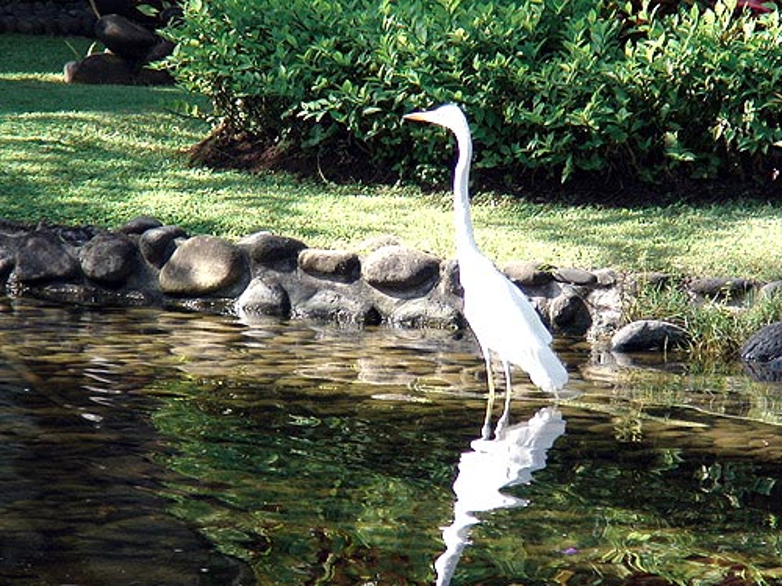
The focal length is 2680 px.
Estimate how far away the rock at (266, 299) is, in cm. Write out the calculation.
Opposite edges: (235, 303), (290, 303)
Actual size ≈ 31.1 cm
Size in the image = 290 - 235 = 55 px
Depth = focal length * actual size / size in the image = 2680 * 31.1 / 55 = 1515.4 cm
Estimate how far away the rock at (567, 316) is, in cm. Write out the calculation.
Opposite edges: (549, 314), (590, 314)
Actual size ≈ 22.5 cm
Size in the image = 590 - 549 = 41 px
Depth = focal length * actual size / size in the image = 2680 * 22.5 / 41 = 1470.7 cm
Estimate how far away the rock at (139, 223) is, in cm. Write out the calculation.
Opposite edges: (118, 232), (156, 217)
Actual size ≈ 24.6 cm
Size in the image = sqrt((156 - 118)^2 + (232 - 217)^2) = 41 px
Depth = focal length * actual size / size in the image = 2680 * 24.6 / 41 = 1608.0 cm
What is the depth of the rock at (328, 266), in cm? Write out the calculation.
Opposite edges: (297, 259), (360, 268)
Actual size ≈ 35.9 cm
Size in the image = sqrt((360 - 297)^2 + (268 - 259)^2) = 64 px
Depth = focal length * actual size / size in the image = 2680 * 35.9 / 64 = 1503.3 cm
